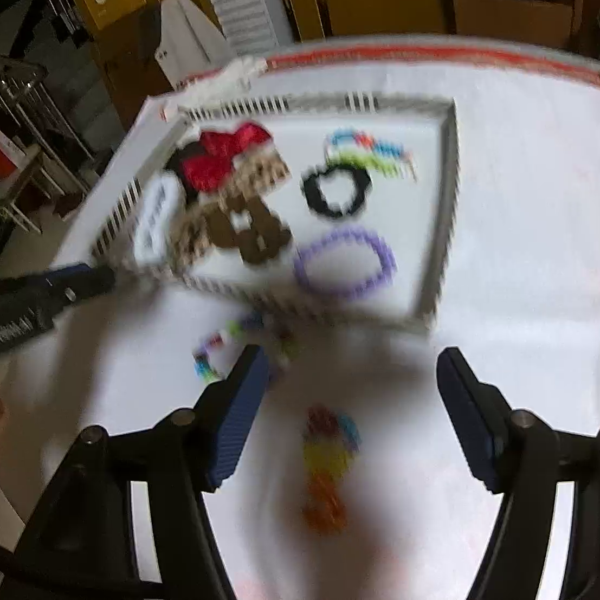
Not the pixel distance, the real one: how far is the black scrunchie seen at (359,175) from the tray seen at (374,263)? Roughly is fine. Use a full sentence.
Measured in 3D, the distance from the black scrunchie seen at (359,175) to the tray seen at (374,263) is 85 mm.
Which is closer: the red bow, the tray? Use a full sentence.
Between the tray and the red bow, the nearer to the camera turns out to be the tray.
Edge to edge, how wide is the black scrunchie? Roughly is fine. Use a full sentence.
The width of the black scrunchie is 57 mm.
